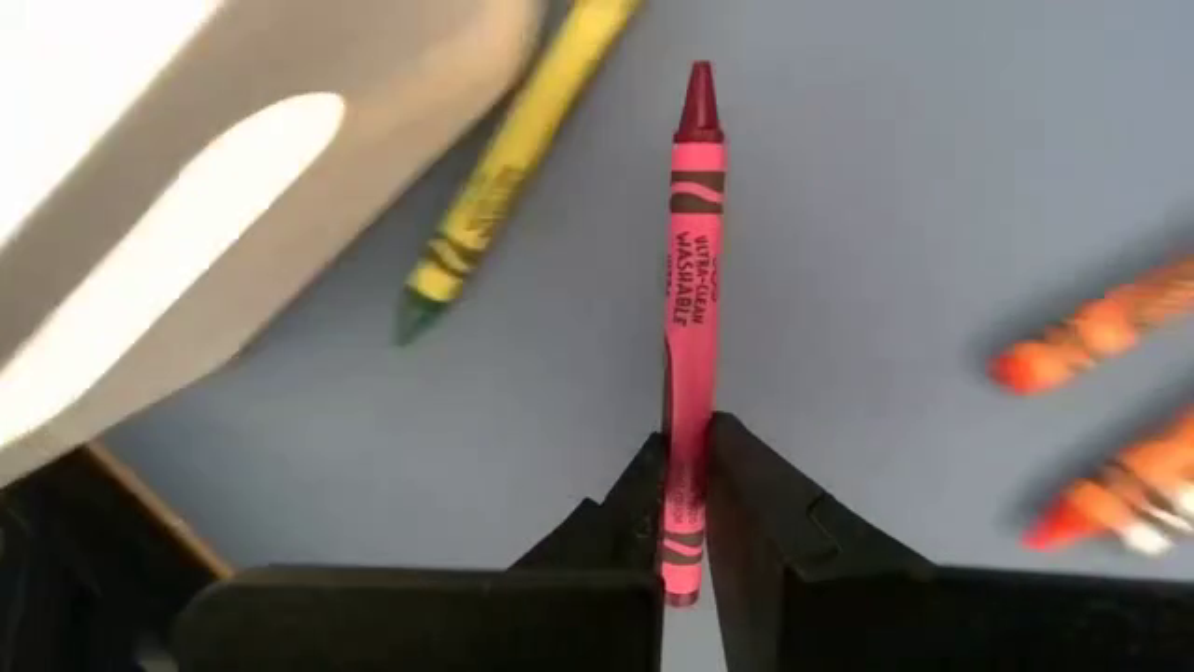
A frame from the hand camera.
how far away is the yellow crayon seen at 487,187 from the red crayon seen at 691,280 About 4.4 centimeters apart.
length the red crayon seen at 691,280 please Roughly 8.5 centimeters at its longest.
